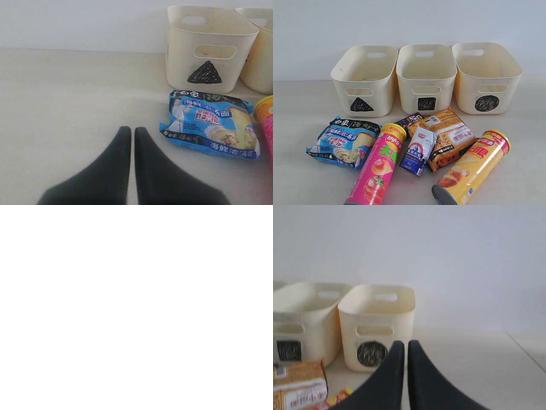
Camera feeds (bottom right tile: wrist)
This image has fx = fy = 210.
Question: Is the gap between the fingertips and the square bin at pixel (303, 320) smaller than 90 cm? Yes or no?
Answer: yes

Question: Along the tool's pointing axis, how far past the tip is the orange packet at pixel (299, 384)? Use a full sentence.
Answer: The remaining forward travel before the fingers are even with the orange packet at pixel (299, 384) is 19.0 cm.

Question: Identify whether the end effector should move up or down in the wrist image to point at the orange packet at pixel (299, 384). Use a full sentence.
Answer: To point straight at the orange packet at pixel (299, 384), the robot's hand shifts in its camera picture down.

